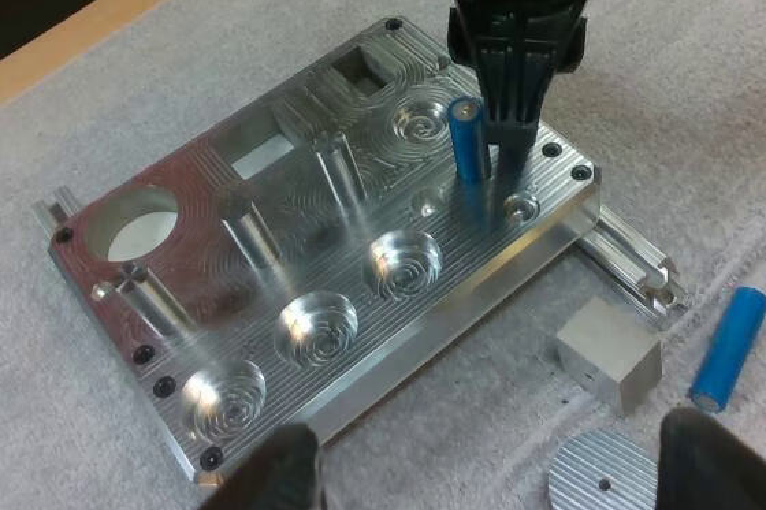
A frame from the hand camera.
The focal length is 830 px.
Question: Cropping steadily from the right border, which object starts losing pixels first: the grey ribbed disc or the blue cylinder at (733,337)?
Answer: the blue cylinder

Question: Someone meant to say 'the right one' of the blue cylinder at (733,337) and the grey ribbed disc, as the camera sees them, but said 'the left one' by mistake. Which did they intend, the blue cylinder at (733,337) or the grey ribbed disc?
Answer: the blue cylinder

